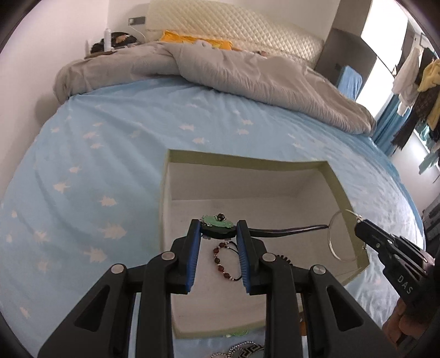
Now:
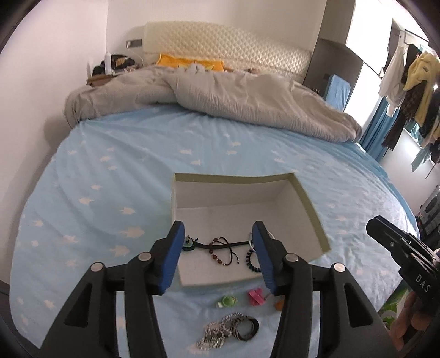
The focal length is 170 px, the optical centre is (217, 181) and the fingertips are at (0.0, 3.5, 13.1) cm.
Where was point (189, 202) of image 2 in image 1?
[189, 192]
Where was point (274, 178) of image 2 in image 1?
[304, 164]
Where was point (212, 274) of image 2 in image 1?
[218, 293]
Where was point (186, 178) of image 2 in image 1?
[185, 157]
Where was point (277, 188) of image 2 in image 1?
[302, 180]
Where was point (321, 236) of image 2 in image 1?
[359, 245]
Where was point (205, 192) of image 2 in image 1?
[212, 179]
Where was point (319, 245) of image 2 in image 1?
[354, 257]
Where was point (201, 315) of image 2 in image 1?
[202, 344]
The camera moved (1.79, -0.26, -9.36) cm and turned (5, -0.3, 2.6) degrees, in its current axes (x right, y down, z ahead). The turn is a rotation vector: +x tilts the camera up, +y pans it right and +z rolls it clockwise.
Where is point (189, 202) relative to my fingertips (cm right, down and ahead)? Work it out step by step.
In image 1: (189, 192)
Lens distortion: small
With the camera's turn undone = (189, 192) rotated by (-5, 0.3, -2.6) degrees = (191, 208)
Shift in y = 208 − 202 = 6 px, too small to triangulate
Estimated depth ≈ 33.6 cm
Right of the camera ≈ -5.7 cm
Down from the camera ≈ 4.2 cm
From the fingertips = (right, down, depth) − fingertips = (-5.7, 4.2, 33.6) − (0.0, 3.5, 13.1) = (-5.7, 0.7, 20.5) cm
Between the fingers? no
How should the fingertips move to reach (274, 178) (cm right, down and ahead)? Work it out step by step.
In image 1: (304, 164)
Lens distortion: too large to triangulate
Estimated depth ≈ 32.1 cm
Right of the camera ≈ 11.2 cm
Down from the camera ≈ -0.7 cm
From the fingertips = (right, down, depth) − fingertips = (11.2, -0.7, 32.1) − (0.0, 3.5, 13.1) = (11.2, -4.2, 19.0) cm
Between the fingers? no
